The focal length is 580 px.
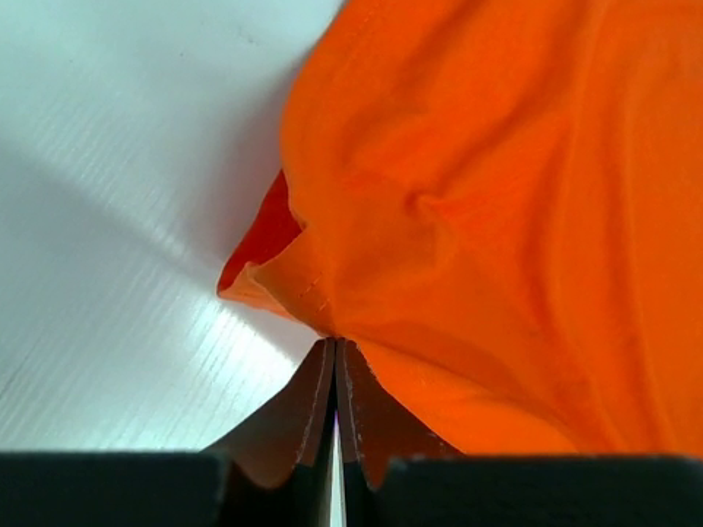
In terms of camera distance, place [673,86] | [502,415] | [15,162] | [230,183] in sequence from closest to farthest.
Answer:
1. [15,162]
2. [230,183]
3. [502,415]
4. [673,86]

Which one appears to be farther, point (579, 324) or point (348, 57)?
point (579, 324)

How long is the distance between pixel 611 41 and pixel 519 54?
0.063 m

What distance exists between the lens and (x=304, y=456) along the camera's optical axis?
2.95 inches

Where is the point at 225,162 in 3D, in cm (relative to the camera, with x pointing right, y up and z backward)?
(-5.2, 4.1, -23.6)

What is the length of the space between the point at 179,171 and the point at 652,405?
0.299 meters

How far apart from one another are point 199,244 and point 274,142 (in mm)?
53

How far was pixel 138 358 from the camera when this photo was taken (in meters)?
0.228

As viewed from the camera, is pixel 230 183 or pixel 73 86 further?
pixel 230 183

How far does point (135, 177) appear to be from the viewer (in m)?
0.223

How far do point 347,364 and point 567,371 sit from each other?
0.749 ft

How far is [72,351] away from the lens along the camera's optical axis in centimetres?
21.8

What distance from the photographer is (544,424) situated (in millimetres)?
304

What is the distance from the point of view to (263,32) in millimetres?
239

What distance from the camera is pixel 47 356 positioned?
0.214 m

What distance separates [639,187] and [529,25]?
11.4 centimetres

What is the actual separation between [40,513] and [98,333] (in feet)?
0.680

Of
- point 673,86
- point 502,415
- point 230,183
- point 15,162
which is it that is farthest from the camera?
point 673,86

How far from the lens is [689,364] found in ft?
1.172

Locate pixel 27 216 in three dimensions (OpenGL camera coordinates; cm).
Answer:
(-12.0, 1.7, -20.9)

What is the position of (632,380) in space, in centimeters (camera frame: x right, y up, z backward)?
(16.4, -6.9, -33.4)

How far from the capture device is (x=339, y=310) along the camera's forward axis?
10.03 inches

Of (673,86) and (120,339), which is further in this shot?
(673,86)
